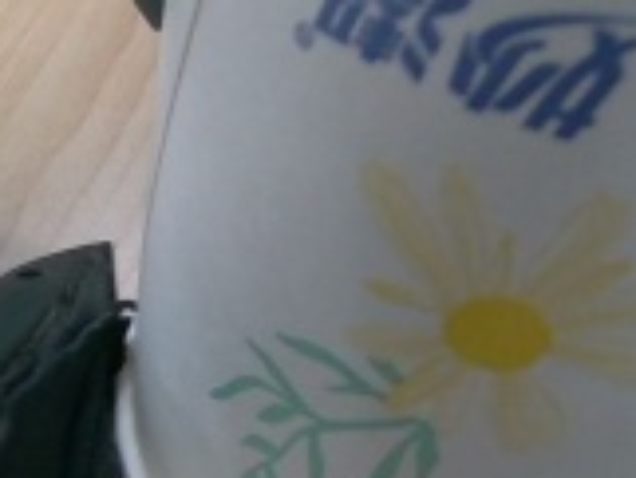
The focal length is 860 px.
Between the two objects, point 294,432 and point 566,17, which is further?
point 294,432

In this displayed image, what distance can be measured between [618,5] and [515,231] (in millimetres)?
15

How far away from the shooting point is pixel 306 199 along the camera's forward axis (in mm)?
58

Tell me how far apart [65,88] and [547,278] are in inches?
9.05

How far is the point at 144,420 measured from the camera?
0.275 feet

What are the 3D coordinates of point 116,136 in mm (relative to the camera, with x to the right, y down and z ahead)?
(-58, -30, 253)

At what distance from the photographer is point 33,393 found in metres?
0.074

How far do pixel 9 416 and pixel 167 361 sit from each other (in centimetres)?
1.4

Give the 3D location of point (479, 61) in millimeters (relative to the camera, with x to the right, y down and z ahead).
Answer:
(9, -10, 49)

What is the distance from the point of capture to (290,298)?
63 millimetres

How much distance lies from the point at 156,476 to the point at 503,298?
4.4 cm

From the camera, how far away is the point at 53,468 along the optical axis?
7.9cm

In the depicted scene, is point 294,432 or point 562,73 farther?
point 294,432

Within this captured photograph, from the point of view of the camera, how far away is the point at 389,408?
0.064 metres

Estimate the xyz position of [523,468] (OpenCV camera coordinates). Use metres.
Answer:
(0.016, 0.018, 0.065)

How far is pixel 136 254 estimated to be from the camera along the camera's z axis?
22.9 centimetres

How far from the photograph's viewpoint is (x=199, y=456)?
0.253ft

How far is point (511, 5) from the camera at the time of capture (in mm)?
47
